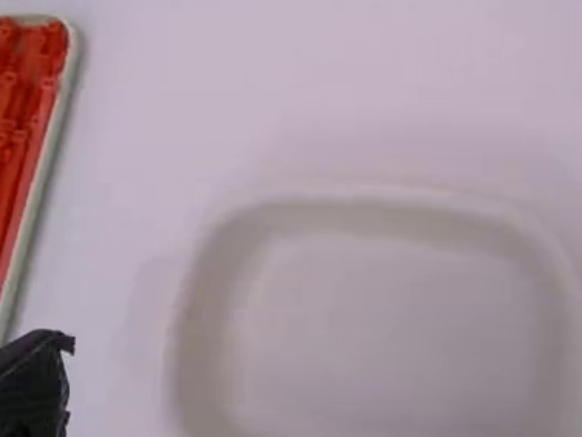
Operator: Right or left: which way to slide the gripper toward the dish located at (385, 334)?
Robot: right
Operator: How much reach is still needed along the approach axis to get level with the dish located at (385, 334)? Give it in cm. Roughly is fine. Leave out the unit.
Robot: 16
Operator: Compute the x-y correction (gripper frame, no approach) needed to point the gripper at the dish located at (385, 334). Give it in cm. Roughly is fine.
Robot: 1 right, 15 down
